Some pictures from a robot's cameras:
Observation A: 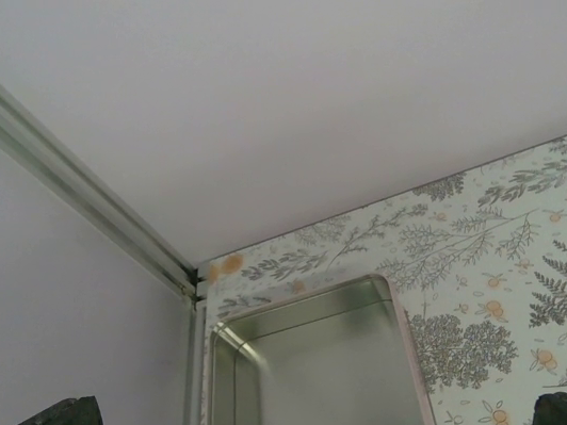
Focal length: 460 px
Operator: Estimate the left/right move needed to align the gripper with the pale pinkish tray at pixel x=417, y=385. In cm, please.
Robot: right 7.9
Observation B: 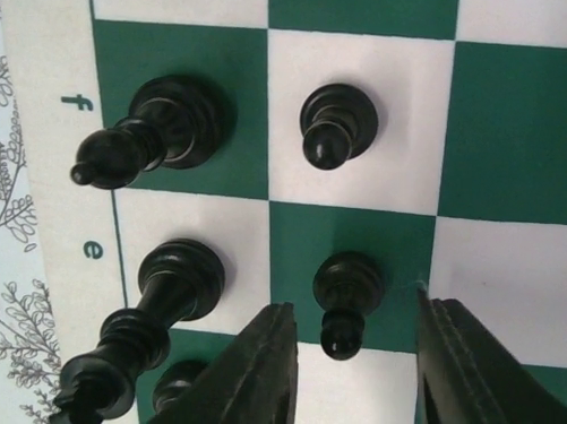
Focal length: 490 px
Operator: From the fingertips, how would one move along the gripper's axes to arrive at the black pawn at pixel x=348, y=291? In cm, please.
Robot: left 0.4, then up 0.2, then forward 0.9
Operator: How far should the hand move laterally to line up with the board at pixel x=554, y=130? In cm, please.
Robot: right 3.7
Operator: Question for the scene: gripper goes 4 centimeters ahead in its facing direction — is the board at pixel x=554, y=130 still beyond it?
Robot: no
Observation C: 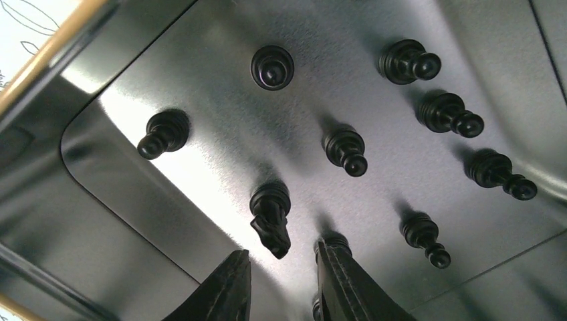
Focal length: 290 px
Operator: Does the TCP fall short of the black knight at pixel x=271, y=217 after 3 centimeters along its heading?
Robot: no
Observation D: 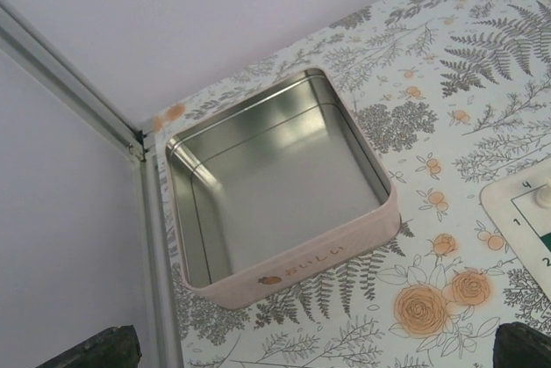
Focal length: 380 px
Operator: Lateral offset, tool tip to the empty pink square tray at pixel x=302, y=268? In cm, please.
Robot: left 0.8
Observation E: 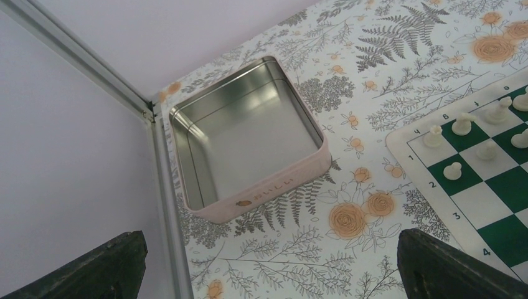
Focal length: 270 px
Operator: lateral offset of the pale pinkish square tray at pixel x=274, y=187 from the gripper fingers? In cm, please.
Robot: right 0.6
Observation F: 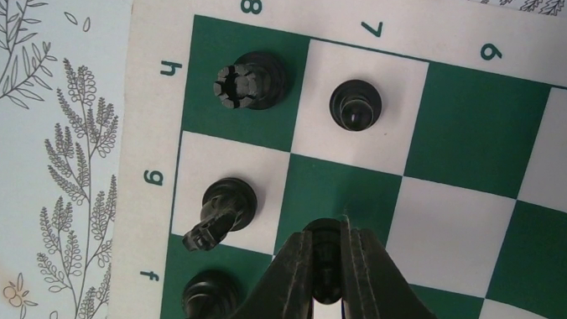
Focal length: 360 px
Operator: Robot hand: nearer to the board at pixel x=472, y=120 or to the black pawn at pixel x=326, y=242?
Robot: black pawn
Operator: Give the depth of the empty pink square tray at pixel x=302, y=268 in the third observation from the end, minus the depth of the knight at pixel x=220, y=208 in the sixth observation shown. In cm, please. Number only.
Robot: 20.7
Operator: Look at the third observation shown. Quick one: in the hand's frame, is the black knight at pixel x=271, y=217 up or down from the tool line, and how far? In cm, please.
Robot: up 0.5
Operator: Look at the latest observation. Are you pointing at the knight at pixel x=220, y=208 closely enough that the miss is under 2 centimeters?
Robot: no
